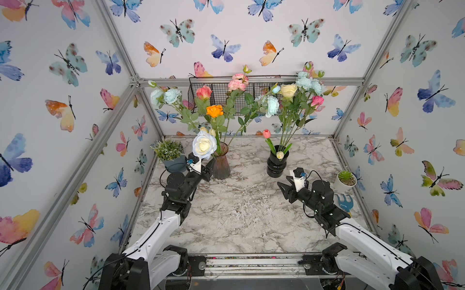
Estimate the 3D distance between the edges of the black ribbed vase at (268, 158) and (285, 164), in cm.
9.5
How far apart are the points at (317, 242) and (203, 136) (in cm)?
68.7
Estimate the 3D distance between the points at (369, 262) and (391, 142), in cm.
53.3
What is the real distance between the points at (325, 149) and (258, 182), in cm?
51.0
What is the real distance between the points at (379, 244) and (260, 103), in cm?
56.3
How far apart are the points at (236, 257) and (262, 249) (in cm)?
11.8
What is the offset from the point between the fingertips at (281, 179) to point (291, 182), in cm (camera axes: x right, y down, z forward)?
4.2, 1.2, -0.5
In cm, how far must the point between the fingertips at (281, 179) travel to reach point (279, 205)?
19.1
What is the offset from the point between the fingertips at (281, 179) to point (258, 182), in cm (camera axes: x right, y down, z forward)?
-8.3, 4.5, 20.1
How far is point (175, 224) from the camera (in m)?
0.56
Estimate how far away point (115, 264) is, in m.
0.40
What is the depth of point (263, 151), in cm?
115.4
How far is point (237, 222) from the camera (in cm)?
87.3
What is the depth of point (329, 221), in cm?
59.3
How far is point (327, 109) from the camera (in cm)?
110.8
